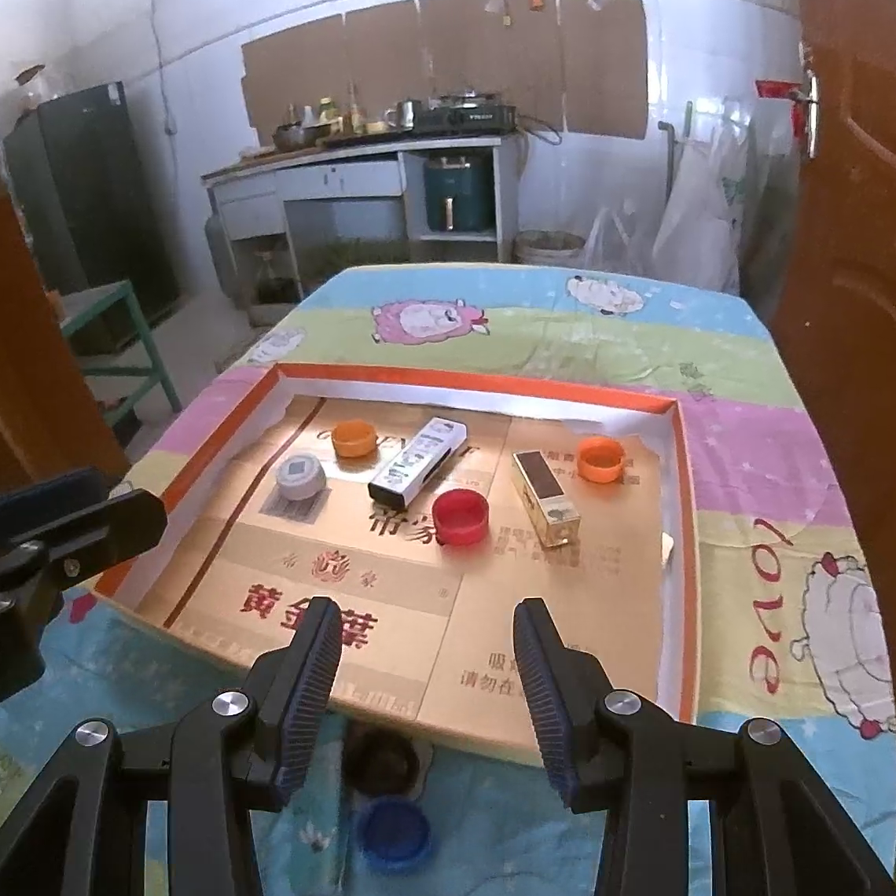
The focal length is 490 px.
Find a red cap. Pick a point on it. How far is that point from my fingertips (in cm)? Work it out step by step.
Where the fingertips would meet: pixel (435, 618), depth ≈ 12.9 cm
Red cap: pixel (460, 515), depth ≈ 26.3 cm
Forward = object depth − fingertip depth = 26.3 − 12.9 = 13.4 cm
Right of the fingertips ≈ 1.4 cm
Down from the fingertips ≈ -2.0 cm
Distance = √(forward² + right² + down²) = √(13.4² + 1.4² + (-2.0)²) = 13.6 cm
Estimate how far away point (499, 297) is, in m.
0.49
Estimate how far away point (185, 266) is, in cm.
244.7
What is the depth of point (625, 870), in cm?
4.2
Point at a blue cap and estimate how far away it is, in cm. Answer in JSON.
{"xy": [394, 831], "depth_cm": 15.5}
